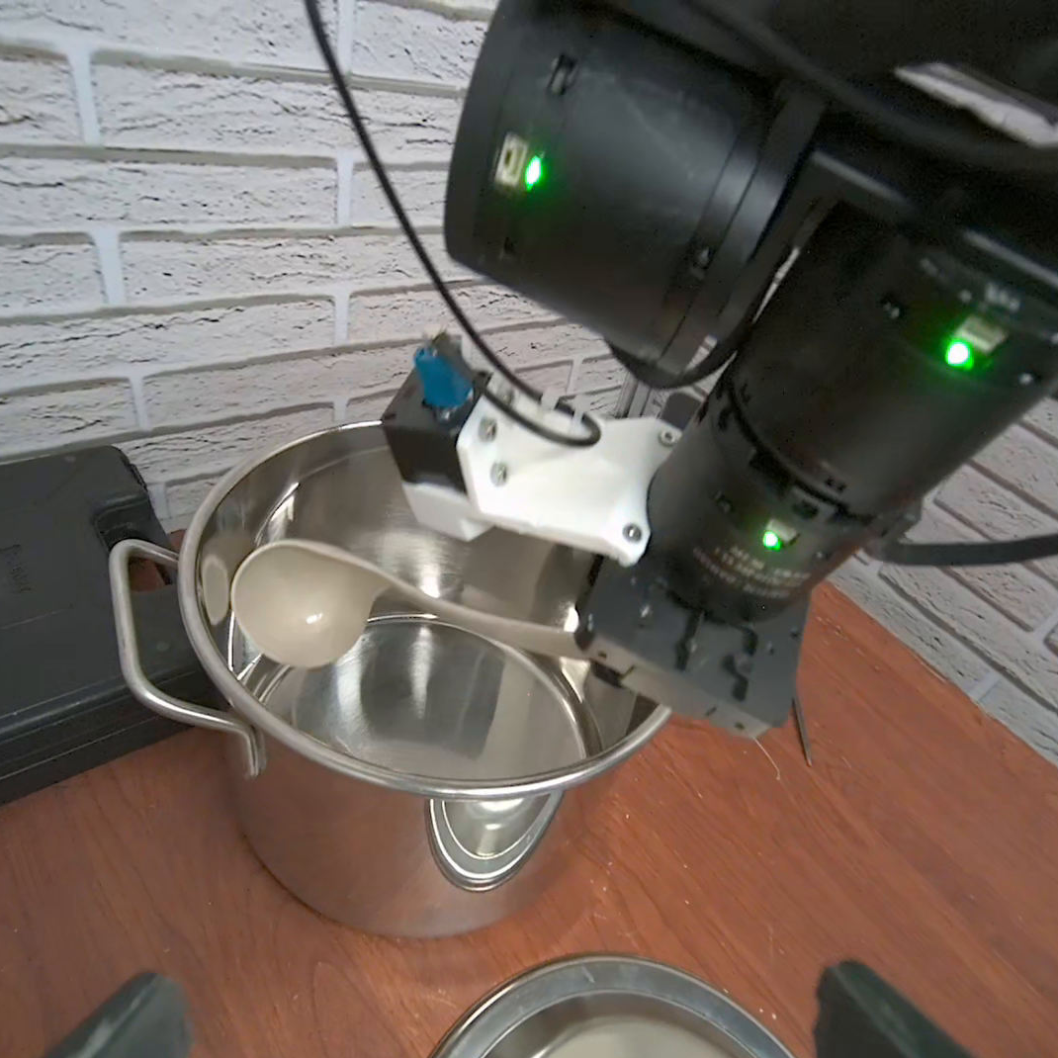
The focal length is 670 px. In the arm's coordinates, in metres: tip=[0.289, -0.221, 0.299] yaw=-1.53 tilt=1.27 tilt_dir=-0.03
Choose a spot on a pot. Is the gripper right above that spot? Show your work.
Pot: pixel (351, 818)
Going straight down, the gripper lands: below the picture
Offset right in the picture ≈ -0.030 m
Offset up in the picture ≈ 0.119 m
Picture right, in the arm's axes = (cos(yaw), sin(yaw)) = (cos(-1.53), sin(-1.53)) = (0.041, -0.999)
Picture up, in the arm's axes = (-sin(yaw), cos(yaw)) = (0.999, 0.041)
Move = offset right * picture right + offset up * picture up = -0.030 * (0.041, -0.999) + 0.119 * (0.999, 0.041) = (0.118, 0.035) m
New position = tip + move = (0.289, -0.221) + (0.118, 0.035) = (0.407, -0.186) m
Length of the move = sqrt(0.118^2 + 0.035^2) = 0.123 m
Lined up (within 0.02 m)? 0.123 >= 0.02, so no
